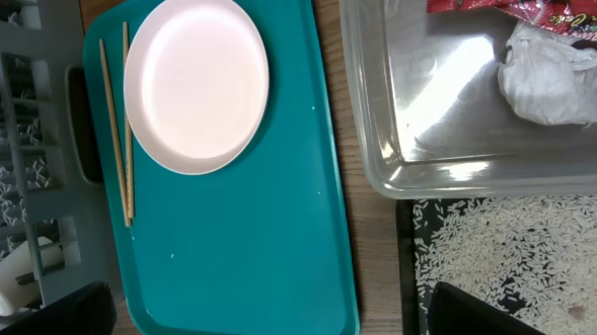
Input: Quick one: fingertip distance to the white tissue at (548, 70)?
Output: 23.2 cm
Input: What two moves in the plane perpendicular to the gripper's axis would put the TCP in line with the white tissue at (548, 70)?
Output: right by 17.5 cm; up by 4.8 cm
